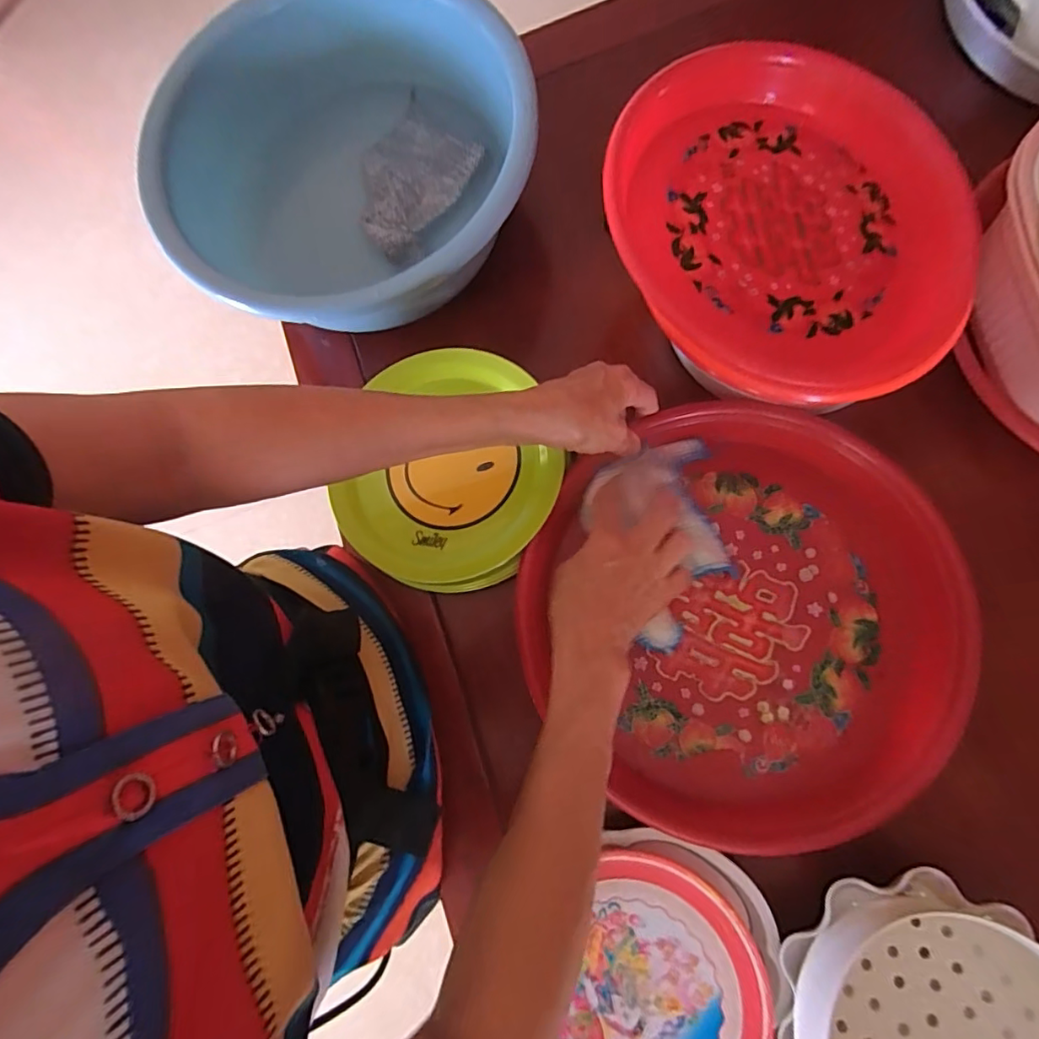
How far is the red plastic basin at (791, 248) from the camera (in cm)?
36.9
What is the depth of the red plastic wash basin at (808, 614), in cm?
41.0
